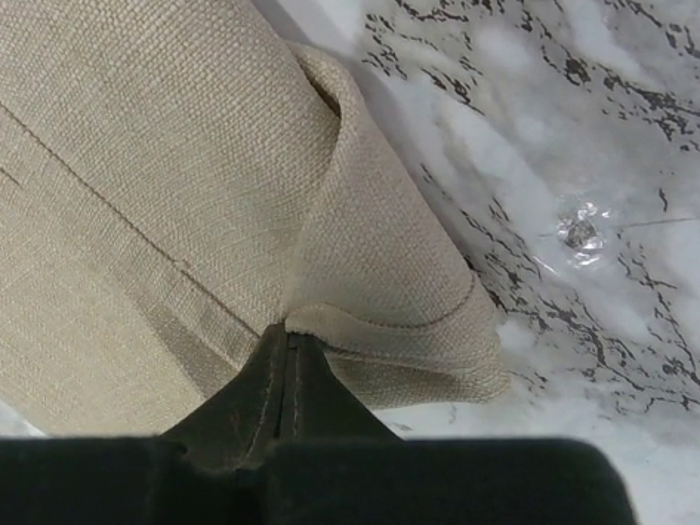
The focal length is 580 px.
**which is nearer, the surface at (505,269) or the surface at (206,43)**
The surface at (206,43) is nearer the lens.

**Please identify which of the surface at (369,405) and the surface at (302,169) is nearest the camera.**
The surface at (302,169) is closer to the camera.

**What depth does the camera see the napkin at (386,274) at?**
The napkin at (386,274) sits about 11.6 cm away.

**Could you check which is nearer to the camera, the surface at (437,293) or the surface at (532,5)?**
I'd say the surface at (532,5).

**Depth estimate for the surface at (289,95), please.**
The camera is 10.5 cm from the surface at (289,95).

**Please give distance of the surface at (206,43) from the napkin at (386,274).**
I'd say 5.4 cm.

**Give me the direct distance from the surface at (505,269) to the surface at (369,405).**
4.6 cm

